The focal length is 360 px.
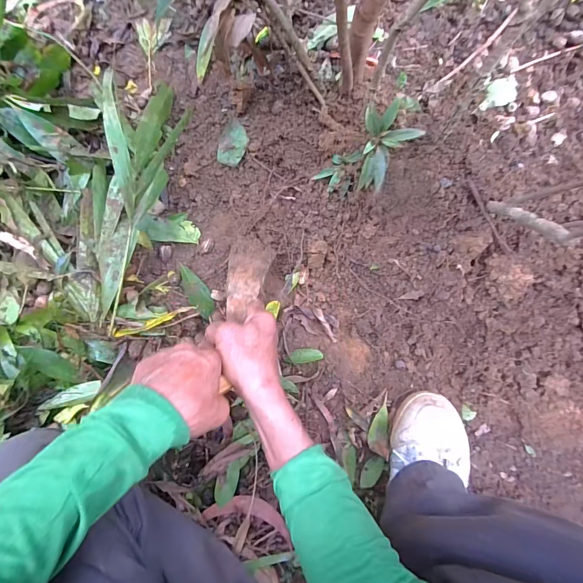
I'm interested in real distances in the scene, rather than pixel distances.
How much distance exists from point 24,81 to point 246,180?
35.2 centimetres

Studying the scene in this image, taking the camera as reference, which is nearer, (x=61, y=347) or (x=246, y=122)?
(x=61, y=347)

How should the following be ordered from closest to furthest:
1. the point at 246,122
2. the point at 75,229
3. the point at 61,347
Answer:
the point at 61,347 → the point at 75,229 → the point at 246,122

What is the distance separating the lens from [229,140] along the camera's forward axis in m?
0.560

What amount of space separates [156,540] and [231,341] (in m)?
0.220

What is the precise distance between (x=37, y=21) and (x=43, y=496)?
0.750 meters

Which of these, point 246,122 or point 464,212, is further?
point 246,122

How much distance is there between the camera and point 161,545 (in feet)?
1.227

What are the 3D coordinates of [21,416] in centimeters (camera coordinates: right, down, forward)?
(-32.3, 14.9, 42.8)

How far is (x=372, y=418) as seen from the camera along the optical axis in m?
0.518

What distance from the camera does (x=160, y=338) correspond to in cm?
50.4

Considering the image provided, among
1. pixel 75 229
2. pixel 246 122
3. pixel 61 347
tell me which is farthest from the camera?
pixel 246 122

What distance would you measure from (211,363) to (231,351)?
1.04 inches

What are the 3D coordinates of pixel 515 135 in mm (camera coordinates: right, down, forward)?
(312, -218, 500)

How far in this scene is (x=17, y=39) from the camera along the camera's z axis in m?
0.563

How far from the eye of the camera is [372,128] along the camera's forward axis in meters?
0.419

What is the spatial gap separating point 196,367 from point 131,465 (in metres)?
0.093

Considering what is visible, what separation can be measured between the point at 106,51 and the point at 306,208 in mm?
442

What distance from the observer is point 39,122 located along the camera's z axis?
498 mm

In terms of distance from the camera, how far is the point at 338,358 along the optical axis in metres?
0.555

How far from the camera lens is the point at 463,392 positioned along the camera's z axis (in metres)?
0.546

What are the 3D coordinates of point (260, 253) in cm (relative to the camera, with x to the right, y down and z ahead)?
(-4.7, -5.6, 53.9)

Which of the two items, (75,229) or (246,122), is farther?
(246,122)
